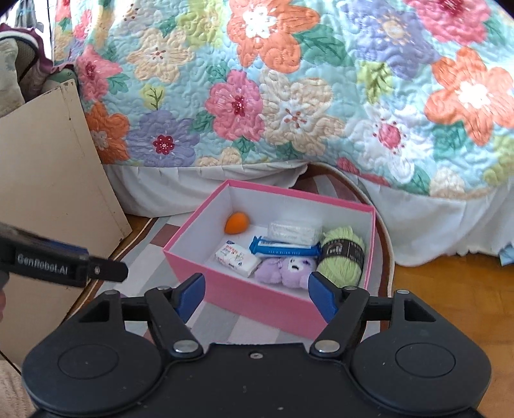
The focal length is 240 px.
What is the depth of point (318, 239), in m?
0.400
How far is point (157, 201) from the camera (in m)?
0.536
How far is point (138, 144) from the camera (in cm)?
46.0
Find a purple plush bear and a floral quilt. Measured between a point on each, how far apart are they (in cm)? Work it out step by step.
Purple plush bear: at (291, 272), depth ≈ 36.7 cm
Floral quilt: at (397, 93), depth ≈ 26.7 cm
Difference in the image plane ≈ 30.3 cm
Depth difference = 36.7 - 26.7 = 10.0 cm
Total distance = √(difference in the image plane² + depth difference²) = √(30.3² + 10.0²) = 31.9 cm
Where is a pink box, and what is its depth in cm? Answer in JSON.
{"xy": [275, 305], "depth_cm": 28.9}
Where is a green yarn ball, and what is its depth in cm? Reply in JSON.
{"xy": [343, 272], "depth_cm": 32.5}
